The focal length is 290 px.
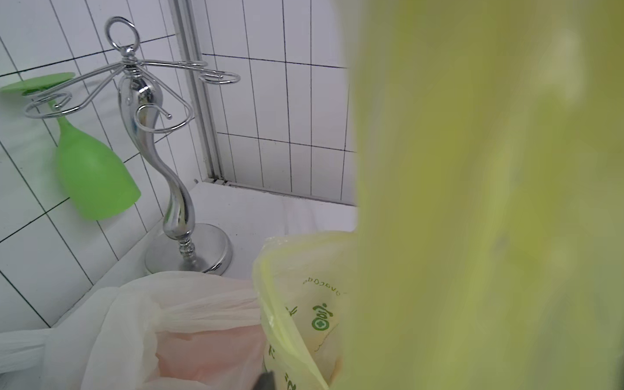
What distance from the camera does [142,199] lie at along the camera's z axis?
582 mm

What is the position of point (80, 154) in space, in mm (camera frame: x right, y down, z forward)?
(-304, -48, 395)

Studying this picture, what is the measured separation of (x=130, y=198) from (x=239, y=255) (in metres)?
0.194

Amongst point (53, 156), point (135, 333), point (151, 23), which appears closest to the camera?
point (135, 333)

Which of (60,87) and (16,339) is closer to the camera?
(16,339)

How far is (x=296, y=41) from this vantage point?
22.99 inches

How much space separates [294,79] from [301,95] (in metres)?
0.032

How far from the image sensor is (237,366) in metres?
0.310

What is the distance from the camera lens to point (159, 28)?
0.573m

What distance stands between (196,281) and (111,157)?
21.5 cm

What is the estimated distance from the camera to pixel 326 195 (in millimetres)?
741

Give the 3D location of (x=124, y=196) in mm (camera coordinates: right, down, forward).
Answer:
(-275, 4, 434)

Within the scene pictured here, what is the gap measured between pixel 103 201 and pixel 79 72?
0.182 m

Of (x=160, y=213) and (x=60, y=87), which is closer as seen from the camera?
(x=60, y=87)

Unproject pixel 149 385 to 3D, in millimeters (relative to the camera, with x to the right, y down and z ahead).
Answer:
(-154, 171, 266)

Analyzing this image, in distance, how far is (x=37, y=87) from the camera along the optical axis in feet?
1.169

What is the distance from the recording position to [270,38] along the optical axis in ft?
1.949

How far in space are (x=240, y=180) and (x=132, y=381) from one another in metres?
0.567

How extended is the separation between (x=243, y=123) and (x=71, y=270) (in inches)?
16.68

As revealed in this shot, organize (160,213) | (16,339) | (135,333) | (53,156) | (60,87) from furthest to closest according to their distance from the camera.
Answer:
(160,213) > (53,156) > (60,87) > (16,339) > (135,333)

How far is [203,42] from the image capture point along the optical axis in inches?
24.90

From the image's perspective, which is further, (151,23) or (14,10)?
(151,23)

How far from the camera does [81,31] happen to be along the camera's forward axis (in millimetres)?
441
